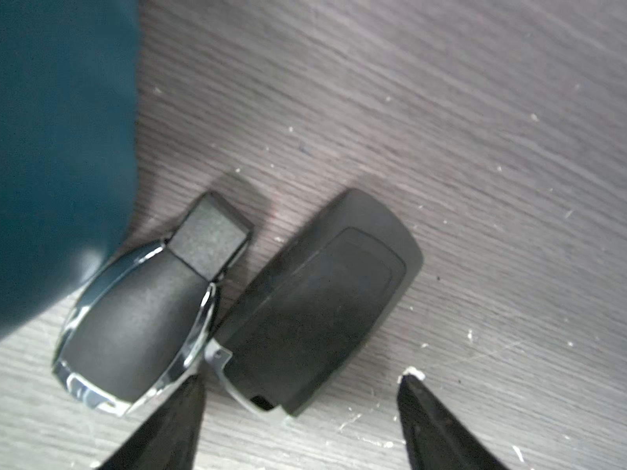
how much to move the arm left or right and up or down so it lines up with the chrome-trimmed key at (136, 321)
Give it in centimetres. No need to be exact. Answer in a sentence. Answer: For a straight-on approach to the chrome-trimmed key at (136, 321), shift the end effector 5 centimetres to the left and 3 centimetres up.
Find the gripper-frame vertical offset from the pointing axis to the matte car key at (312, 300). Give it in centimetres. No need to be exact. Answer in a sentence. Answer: To line the gripper up with the matte car key at (312, 300) in its own frame, it must move 4 centimetres up.
